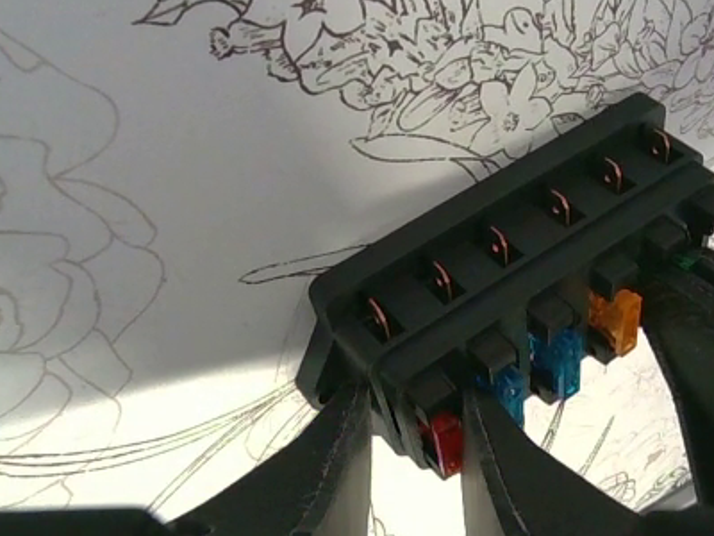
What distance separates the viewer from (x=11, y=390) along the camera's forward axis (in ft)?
0.397

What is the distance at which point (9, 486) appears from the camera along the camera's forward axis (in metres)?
0.132

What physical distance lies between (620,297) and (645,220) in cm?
1.8

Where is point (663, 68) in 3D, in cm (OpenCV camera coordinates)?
(7.3, -4.8, 16.3)

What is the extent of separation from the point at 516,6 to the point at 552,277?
2.09 inches

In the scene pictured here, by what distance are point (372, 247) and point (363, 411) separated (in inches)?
1.40

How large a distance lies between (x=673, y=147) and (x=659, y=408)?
171 millimetres

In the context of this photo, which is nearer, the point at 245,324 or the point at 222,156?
the point at 222,156

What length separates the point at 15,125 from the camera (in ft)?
0.326

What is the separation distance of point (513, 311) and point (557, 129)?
0.147ft

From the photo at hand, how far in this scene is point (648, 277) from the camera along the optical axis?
0.152 metres

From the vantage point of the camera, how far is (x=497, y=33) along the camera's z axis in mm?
132

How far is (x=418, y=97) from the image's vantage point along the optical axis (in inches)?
5.17

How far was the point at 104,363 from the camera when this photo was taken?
0.128 m

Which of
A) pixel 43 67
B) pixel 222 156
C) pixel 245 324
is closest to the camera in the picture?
pixel 43 67

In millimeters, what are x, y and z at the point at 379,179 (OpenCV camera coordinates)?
(5, -17, 137)

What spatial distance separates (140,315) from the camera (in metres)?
0.126

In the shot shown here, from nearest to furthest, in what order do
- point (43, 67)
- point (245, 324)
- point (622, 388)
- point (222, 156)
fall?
point (43, 67) → point (222, 156) → point (245, 324) → point (622, 388)

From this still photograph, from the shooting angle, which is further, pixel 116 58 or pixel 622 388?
pixel 622 388

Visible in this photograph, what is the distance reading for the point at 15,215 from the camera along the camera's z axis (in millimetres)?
106

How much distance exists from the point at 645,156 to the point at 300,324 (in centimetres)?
8.9

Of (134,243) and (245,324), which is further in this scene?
(245,324)

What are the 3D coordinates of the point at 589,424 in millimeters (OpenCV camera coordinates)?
(90, 60, 259)
